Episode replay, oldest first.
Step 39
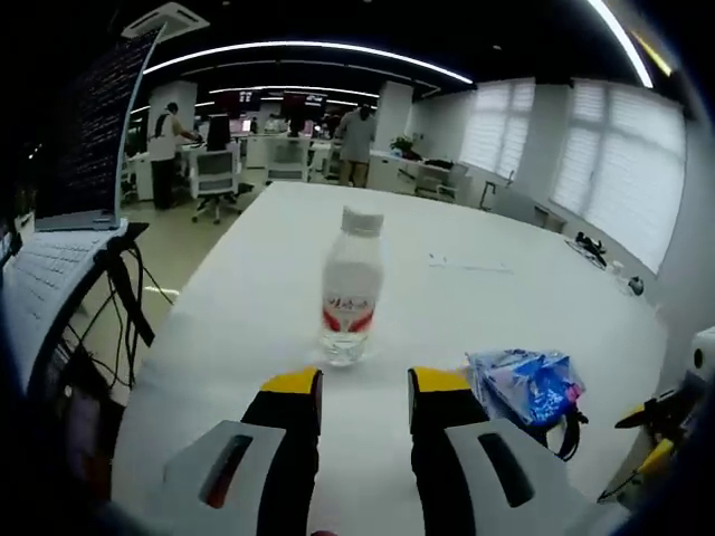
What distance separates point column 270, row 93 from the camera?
168.9 inches
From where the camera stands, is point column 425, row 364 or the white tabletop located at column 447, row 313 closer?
point column 425, row 364
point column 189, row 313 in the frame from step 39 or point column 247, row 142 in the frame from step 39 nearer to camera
point column 189, row 313 in the frame from step 39
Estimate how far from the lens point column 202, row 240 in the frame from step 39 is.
74.9 inches
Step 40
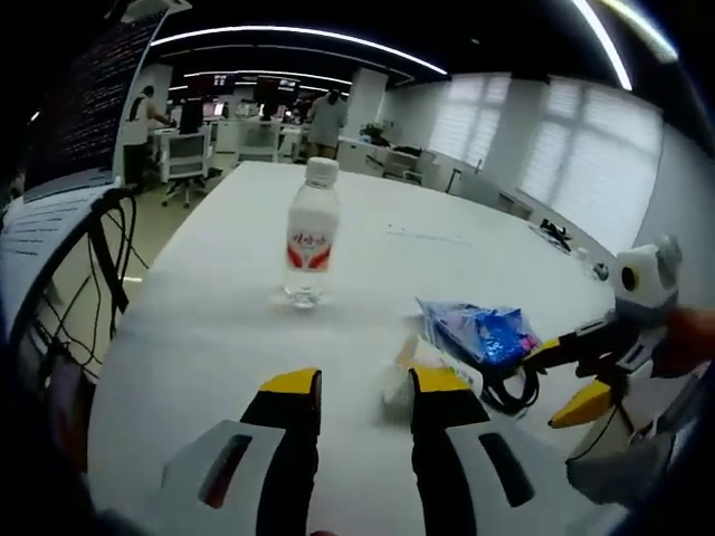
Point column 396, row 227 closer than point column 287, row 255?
no
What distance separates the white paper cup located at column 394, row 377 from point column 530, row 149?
126.0 inches
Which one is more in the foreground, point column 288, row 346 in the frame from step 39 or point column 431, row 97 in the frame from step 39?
point column 288, row 346 in the frame from step 39
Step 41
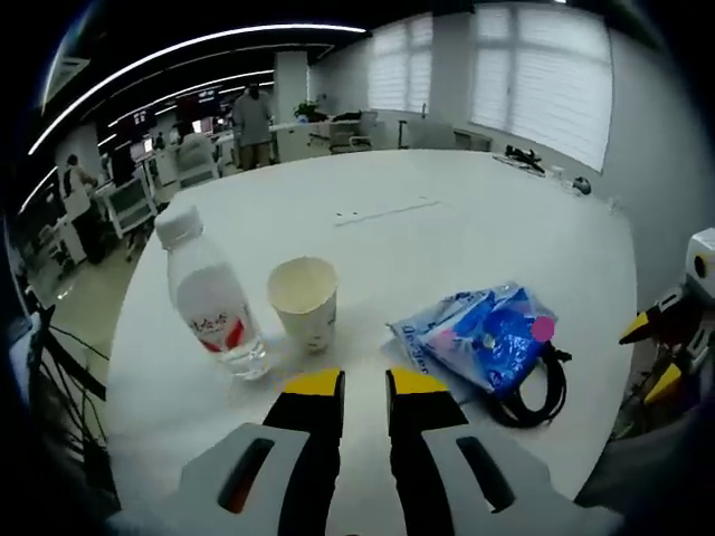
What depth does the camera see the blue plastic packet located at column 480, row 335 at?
7.7 inches
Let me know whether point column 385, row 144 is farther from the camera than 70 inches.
yes
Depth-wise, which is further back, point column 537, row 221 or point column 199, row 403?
point column 537, row 221
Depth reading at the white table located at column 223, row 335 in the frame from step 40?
9.0 inches
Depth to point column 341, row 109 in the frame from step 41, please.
179.7 inches
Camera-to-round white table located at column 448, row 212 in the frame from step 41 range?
20.3 inches
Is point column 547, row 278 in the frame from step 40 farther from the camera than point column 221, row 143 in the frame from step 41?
no
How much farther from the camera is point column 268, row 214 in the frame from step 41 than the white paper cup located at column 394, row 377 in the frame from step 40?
9.8 inches
